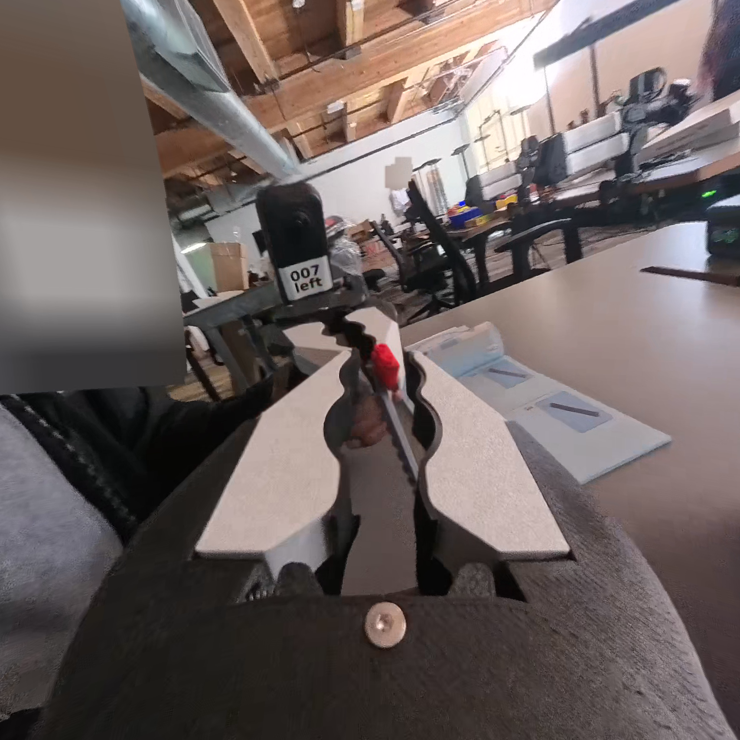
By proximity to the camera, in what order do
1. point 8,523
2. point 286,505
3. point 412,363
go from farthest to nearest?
1. point 8,523
2. point 412,363
3. point 286,505

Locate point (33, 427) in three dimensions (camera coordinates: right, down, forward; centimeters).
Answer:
(-24.7, 4.3, 26.9)

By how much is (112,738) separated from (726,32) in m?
2.431

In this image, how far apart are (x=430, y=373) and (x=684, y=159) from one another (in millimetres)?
1567

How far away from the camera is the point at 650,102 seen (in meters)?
1.014

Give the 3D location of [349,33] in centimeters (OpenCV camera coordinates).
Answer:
(-22.4, -409.7, 447.6)

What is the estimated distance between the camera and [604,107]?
3281mm

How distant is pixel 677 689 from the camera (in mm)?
44

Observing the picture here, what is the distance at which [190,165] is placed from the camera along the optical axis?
5.206m

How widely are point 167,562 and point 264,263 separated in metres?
2.018

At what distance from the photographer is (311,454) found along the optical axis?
0.084m

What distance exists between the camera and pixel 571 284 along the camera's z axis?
1.698ft

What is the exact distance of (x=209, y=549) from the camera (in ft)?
0.209

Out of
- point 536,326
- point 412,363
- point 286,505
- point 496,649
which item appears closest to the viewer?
point 496,649

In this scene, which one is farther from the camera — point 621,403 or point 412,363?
point 621,403

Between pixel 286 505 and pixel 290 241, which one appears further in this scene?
pixel 290 241

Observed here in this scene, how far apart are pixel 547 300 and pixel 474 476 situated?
0.501m

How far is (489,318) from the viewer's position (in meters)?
0.519

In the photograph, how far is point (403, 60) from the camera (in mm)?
4972

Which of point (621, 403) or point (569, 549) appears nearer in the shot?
point (569, 549)

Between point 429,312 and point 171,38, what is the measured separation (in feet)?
8.604

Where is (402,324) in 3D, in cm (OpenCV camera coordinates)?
(34.6, -45.6, 359.5)
